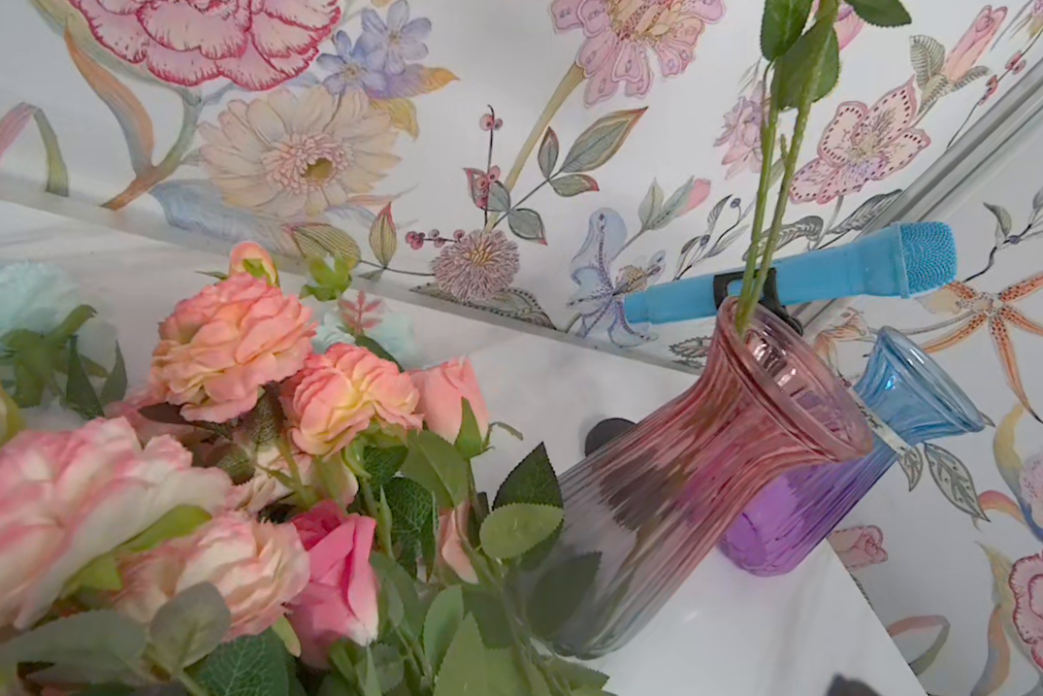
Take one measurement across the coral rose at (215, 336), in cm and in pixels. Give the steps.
Real size ~ 4.7 cm
Opposite edges: (186, 300), (260, 391)
Size in the image = sqrt((260 - 186)**2 + (391 - 300)**2) = 117 px
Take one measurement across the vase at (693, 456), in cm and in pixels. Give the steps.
Real size ~ 21.4 cm
Opposite edges: (516, 595), (820, 358)
Size in the image = sqrt((820 - 516)**2 + (595 - 358)**2) = 385 px
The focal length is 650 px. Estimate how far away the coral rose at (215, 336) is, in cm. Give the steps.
Distance = focal length * real size / size in the image = 650 * 4.7 / 117 = 26.1 cm
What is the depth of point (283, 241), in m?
0.529
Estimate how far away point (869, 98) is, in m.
0.648
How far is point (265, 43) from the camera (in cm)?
42.0
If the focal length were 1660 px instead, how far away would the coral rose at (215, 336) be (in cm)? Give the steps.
Distance = focal length * real size / size in the image = 1660 * 4.7 / 117 = 66.7 cm
